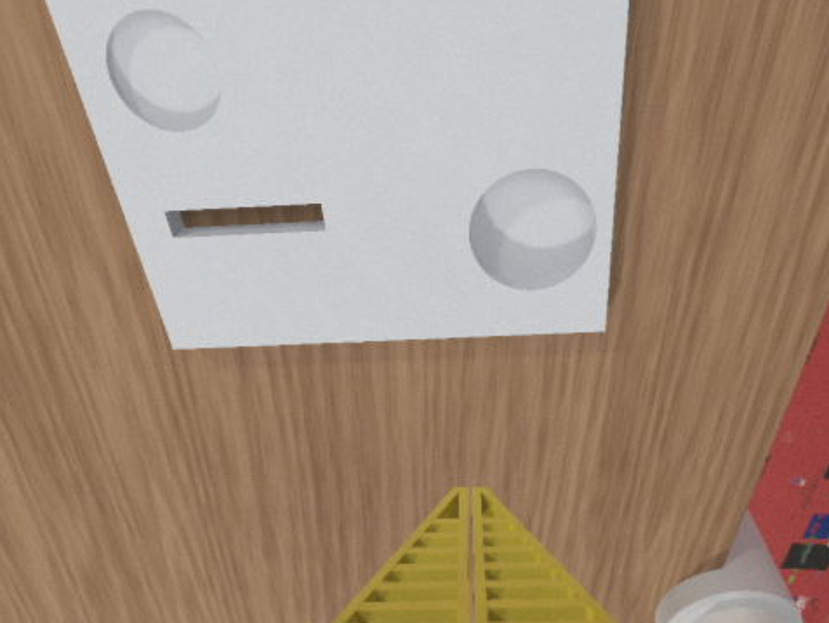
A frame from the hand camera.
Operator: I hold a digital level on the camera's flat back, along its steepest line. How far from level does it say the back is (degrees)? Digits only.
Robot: 29
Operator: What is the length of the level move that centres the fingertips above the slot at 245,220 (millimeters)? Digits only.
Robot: 101
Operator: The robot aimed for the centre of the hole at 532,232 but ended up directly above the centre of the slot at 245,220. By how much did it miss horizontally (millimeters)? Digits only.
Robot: 122
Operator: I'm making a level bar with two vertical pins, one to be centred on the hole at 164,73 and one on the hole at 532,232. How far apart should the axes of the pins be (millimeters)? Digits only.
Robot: 154
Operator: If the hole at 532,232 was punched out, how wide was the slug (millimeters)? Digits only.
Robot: 54
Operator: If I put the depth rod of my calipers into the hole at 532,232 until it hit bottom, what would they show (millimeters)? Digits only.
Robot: 11
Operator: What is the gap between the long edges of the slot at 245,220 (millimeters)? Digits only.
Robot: 12
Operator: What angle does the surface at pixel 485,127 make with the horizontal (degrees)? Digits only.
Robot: 0
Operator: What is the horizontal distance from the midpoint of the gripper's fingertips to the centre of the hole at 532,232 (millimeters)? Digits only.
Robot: 36
